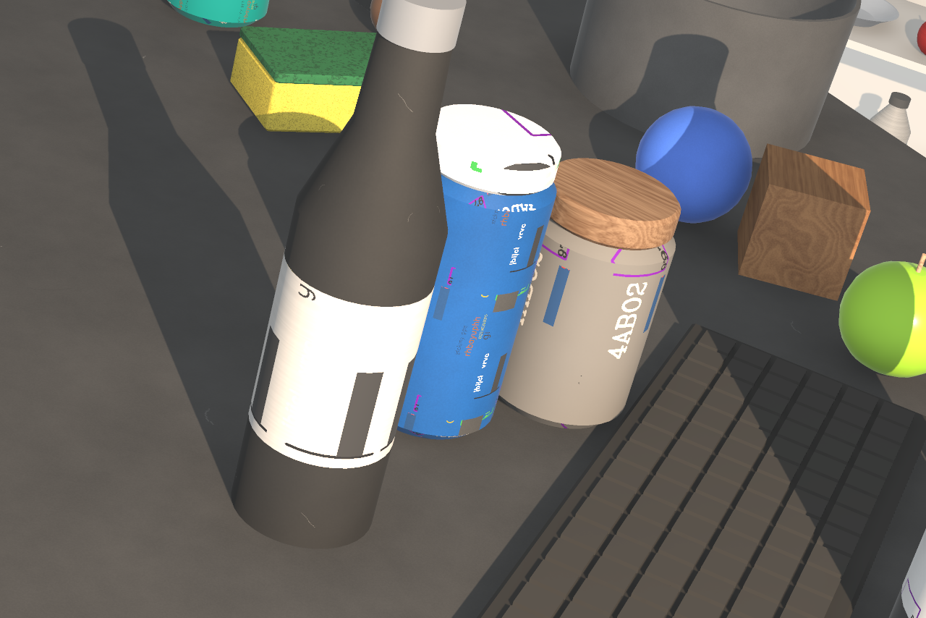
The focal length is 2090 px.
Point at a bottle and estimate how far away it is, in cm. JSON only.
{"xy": [352, 297], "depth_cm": 78.9}
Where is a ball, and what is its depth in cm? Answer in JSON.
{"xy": [697, 161], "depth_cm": 116.4}
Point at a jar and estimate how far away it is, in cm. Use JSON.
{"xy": [480, 265], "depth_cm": 89.0}
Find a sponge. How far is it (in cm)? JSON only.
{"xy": [301, 76], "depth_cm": 116.8}
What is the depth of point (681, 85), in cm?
128.8
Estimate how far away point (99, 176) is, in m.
1.084
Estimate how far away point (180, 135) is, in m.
1.149
